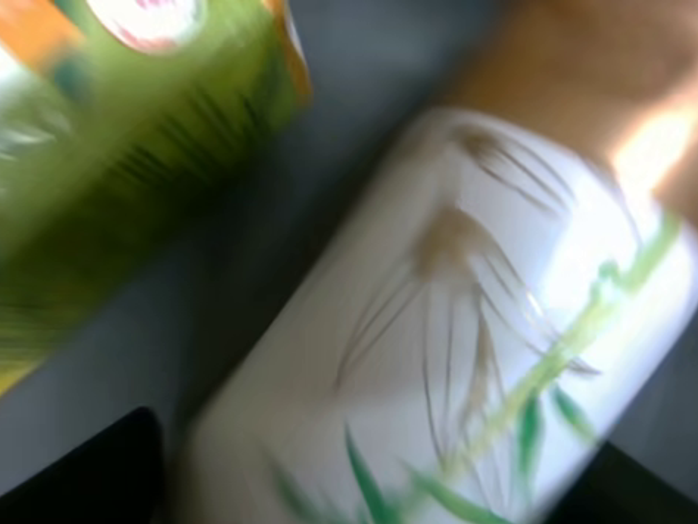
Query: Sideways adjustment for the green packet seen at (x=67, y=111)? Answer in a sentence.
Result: Relative to the jaws, the side-to-side position of the green packet seen at (x=67, y=111) is 0.041m left.
